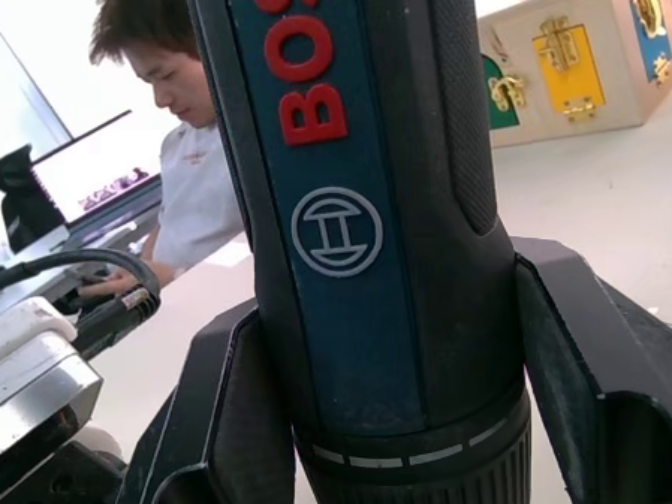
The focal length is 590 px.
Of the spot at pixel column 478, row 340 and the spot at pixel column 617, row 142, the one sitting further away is the spot at pixel column 617, row 142.
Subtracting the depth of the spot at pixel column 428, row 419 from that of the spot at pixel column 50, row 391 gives 0.052 metres.
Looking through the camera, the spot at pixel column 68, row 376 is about 0.132 metres away.
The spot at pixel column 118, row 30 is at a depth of 0.957 metres.
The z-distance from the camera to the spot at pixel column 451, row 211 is 0.071 metres.
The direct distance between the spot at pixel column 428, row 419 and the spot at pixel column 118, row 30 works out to 1.025 metres.
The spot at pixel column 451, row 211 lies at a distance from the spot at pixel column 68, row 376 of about 0.102 metres.
